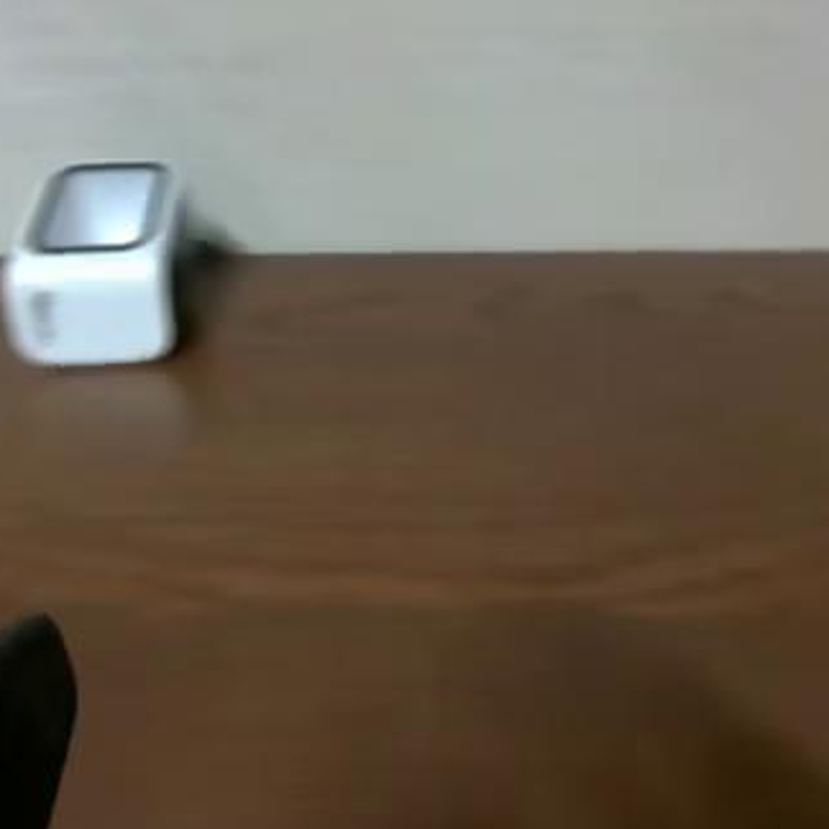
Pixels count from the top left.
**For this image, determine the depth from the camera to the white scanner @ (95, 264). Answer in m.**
0.437 m

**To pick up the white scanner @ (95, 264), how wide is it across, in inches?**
3.5 in

